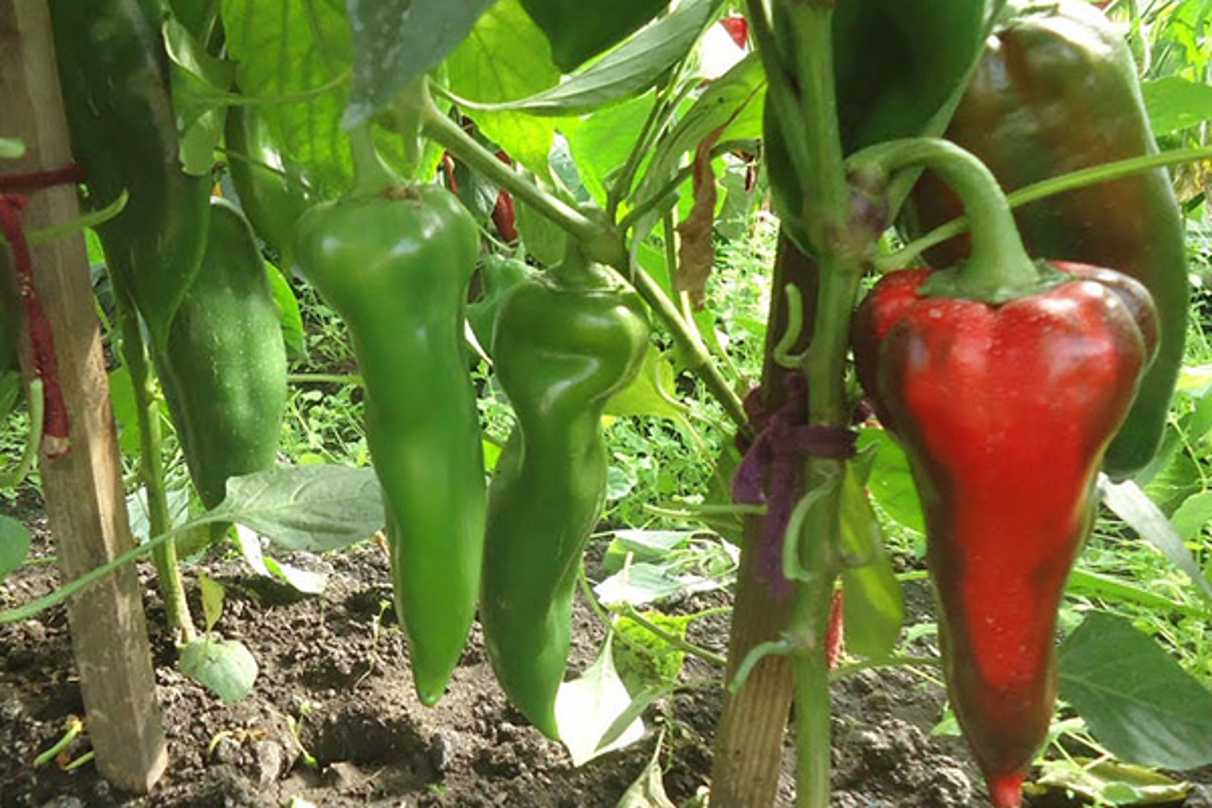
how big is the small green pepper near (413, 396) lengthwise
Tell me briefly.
Best guess, 5.3 inches.
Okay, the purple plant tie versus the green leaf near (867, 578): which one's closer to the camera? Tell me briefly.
Going with the purple plant tie.
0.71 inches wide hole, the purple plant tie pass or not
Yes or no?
No.
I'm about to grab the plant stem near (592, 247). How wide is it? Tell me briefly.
Best guess: 0.4 inches.
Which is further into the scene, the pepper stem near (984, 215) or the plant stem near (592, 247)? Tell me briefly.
The plant stem is further away.
